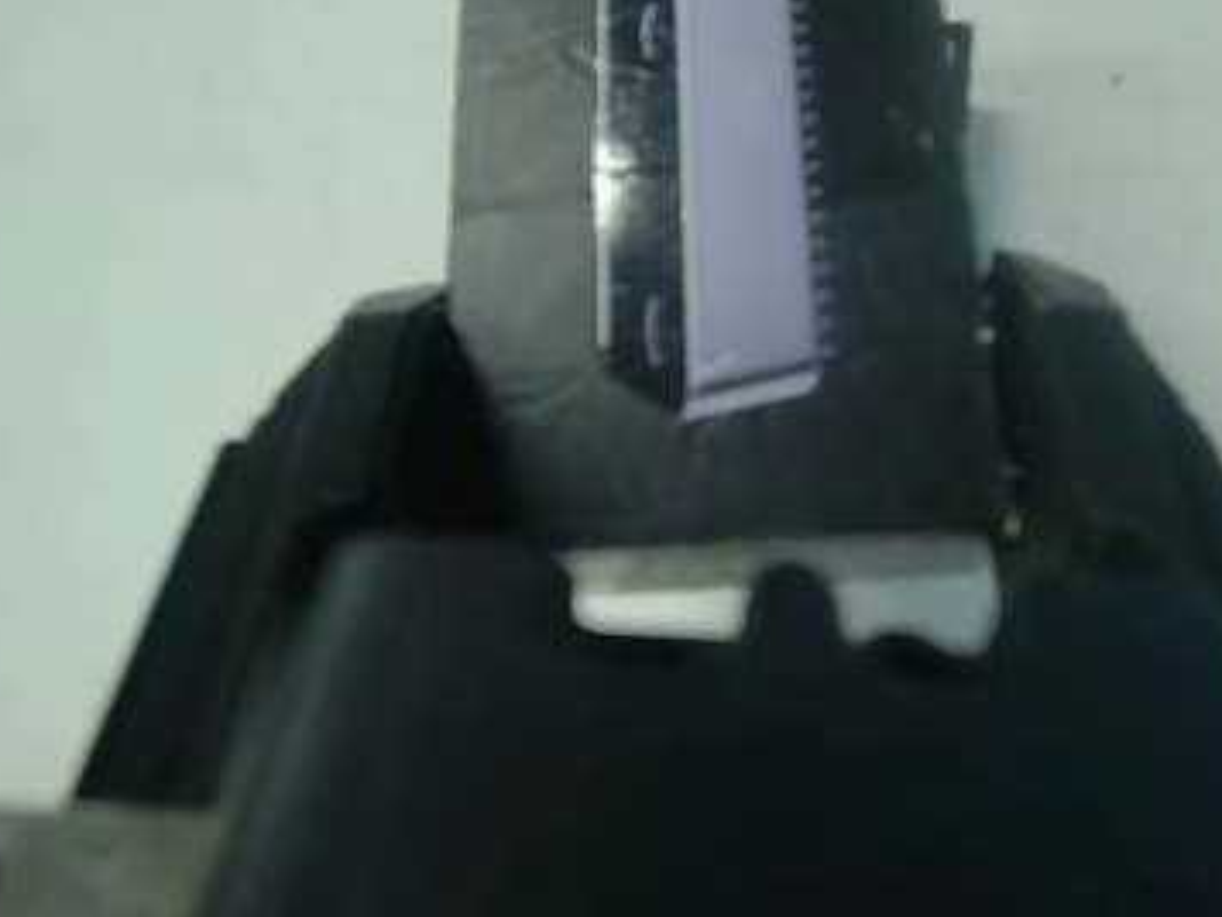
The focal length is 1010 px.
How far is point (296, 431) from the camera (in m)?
0.08
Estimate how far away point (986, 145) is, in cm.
22.5
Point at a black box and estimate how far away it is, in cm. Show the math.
Position in the image: (719, 293)
Opposite edges: (456, 131), (962, 86)
Size in the image = √((962 − 456)² + (131 − 86)²) = 508 px
Real size ≈ 5.5 cm
Distance = focal length × real size / size in the image = 1010 × 5.5 / 508 = 10.9 cm
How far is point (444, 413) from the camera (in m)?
0.09
